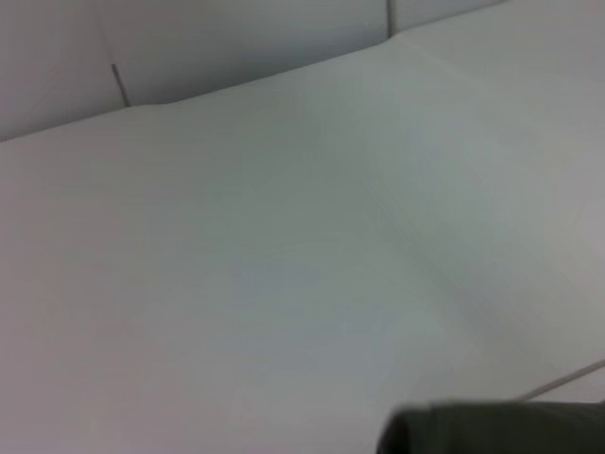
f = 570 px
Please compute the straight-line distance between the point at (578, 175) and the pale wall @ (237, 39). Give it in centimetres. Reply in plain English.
Straight-line distance, the point at (578, 175) to the pale wall @ (237, 39): 45.2 cm.

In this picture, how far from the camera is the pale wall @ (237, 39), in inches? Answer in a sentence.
The z-distance from the camera to the pale wall @ (237, 39) is 29.7 in.

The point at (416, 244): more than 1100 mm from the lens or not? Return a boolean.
false

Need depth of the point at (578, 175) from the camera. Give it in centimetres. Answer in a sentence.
The distance from the camera to the point at (578, 175) is 51.5 cm.

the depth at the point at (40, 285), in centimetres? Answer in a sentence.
Looking through the camera, the point at (40, 285) is about 49.8 cm away.

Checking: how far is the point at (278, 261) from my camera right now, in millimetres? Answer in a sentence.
Looking through the camera, the point at (278, 261) is about 478 mm away.

